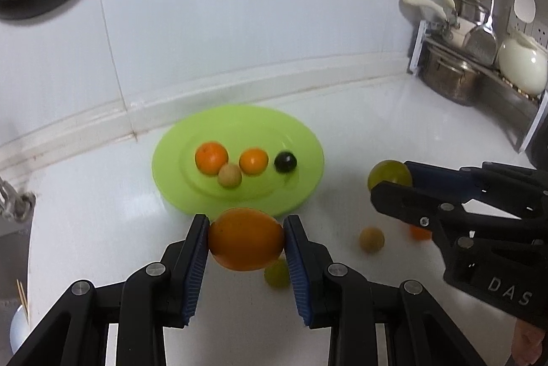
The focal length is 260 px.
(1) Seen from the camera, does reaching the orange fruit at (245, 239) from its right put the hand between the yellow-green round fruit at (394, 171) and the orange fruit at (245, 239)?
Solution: yes
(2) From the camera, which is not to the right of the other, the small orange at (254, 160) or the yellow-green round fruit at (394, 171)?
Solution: the small orange
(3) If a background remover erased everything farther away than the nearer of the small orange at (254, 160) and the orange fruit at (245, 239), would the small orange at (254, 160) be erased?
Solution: yes
